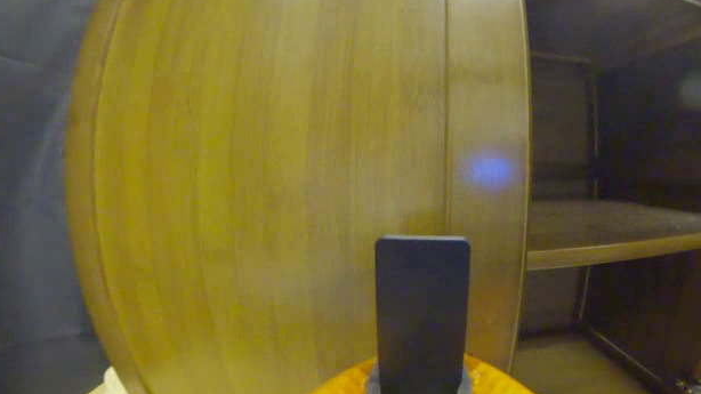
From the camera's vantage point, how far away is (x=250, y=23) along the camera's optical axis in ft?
0.572

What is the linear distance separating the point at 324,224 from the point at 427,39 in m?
0.111

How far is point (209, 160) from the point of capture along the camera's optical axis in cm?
18.7

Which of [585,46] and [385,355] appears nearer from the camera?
[385,355]

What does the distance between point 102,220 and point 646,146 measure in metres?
0.582

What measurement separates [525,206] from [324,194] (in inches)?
3.62

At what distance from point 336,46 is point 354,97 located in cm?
3.2

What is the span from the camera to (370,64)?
0.160 m

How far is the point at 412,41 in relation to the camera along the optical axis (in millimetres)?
154

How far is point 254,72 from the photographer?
176 mm

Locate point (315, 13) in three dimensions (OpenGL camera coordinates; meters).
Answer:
(-0.021, 0.105, -0.164)

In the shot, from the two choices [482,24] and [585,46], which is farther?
[585,46]

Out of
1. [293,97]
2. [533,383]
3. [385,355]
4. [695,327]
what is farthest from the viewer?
[533,383]

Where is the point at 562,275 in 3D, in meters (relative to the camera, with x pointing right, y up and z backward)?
(0.340, -0.154, -0.513)

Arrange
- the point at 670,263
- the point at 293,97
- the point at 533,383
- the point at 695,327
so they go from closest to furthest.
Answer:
1. the point at 293,97
2. the point at 695,327
3. the point at 670,263
4. the point at 533,383

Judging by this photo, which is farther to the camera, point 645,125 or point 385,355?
point 645,125

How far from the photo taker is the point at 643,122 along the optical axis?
358 millimetres

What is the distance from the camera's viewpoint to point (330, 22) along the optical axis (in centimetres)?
16.3

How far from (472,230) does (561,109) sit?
0.470m

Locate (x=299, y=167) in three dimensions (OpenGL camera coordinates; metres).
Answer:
(-0.025, 0.016, -0.174)

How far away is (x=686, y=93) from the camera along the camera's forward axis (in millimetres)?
264

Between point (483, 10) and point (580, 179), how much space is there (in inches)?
18.84

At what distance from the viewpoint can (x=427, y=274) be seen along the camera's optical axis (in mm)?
110
